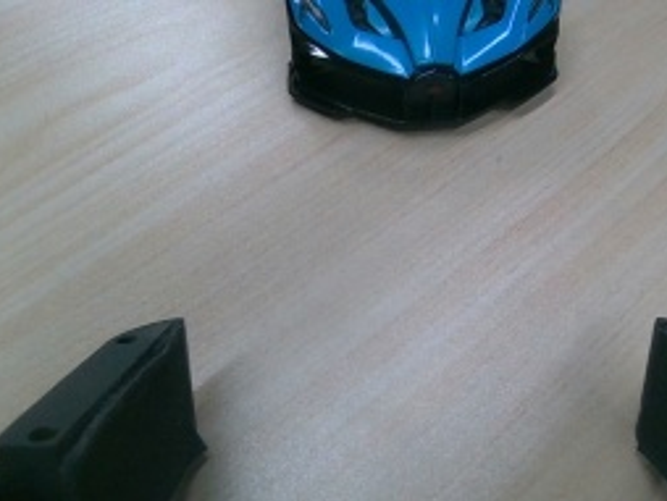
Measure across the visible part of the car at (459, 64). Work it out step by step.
Actual span ≈ 6.5 cm
Endpoints: (290, 64), (555, 64)
Span in the image = 555 − 290 = 265 px
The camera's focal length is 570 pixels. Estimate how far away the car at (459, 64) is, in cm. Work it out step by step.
Depth = focal length × actual span / span in the image = 570 × 6.5 / 265 = 14.0 cm
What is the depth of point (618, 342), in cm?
11.1
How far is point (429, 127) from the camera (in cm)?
14.0
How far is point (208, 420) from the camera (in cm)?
10.4
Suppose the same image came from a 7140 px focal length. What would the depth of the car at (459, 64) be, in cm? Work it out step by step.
Depth = focal length × actual span / span in the image = 7140 × 6.5 / 265 = 175.1 cm
